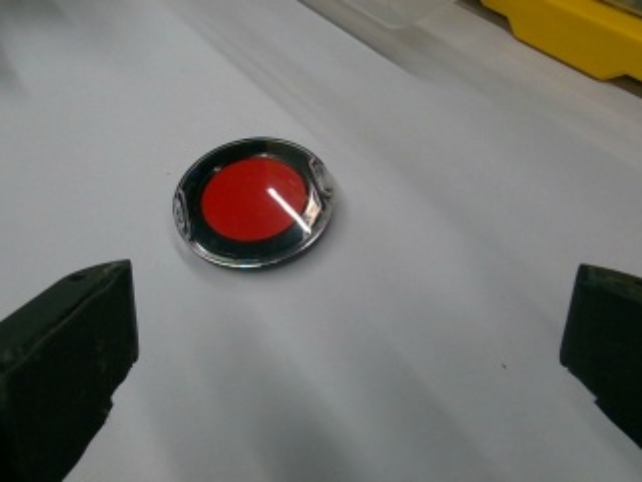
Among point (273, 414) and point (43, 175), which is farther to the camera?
point (43, 175)

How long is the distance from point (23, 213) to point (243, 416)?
0.419 feet

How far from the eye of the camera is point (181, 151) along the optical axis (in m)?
0.19

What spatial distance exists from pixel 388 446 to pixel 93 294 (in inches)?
3.71

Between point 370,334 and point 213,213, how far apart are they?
0.237ft

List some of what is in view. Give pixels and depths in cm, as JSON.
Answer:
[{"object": "round red disc", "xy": [253, 199], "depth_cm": 16.6}]

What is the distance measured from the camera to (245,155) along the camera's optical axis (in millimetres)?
177

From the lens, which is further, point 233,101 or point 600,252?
point 233,101

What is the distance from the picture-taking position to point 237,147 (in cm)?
17.9

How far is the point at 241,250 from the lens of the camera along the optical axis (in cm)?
15.4

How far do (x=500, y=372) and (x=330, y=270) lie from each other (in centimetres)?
6.4

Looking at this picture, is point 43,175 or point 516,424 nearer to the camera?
point 516,424

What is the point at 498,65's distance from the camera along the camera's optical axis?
22.0 cm

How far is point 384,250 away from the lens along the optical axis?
6.38 inches

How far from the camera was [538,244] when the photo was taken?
163mm

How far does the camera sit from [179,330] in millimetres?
146

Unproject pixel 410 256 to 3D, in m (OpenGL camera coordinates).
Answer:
(0.032, -0.005, -0.161)

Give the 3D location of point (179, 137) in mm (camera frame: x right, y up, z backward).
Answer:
(-65, 47, -197)
